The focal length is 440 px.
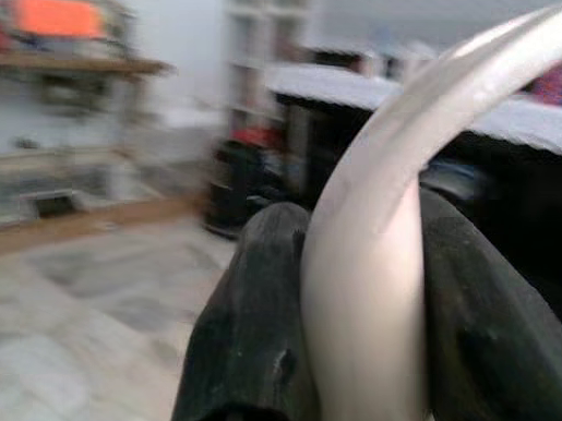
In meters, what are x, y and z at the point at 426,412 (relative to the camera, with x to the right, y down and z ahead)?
(0.023, 0.032, 0.068)

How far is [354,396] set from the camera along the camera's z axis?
65 mm

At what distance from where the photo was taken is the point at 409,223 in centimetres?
6.3

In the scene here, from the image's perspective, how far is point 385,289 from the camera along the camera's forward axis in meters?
0.061

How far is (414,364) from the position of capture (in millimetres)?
65

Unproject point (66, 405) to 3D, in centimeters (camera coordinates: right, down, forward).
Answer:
(-46.0, 41.8, 96.4)

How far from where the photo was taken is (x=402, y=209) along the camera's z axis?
6.3cm

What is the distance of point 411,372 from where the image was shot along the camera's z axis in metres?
0.065

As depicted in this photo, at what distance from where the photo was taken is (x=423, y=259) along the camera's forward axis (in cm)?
6.5

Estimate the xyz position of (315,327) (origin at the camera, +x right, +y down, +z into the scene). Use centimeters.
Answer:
(0.5, 1.7, 6.4)

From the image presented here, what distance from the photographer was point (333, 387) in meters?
0.065

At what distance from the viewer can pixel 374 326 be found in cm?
6.2
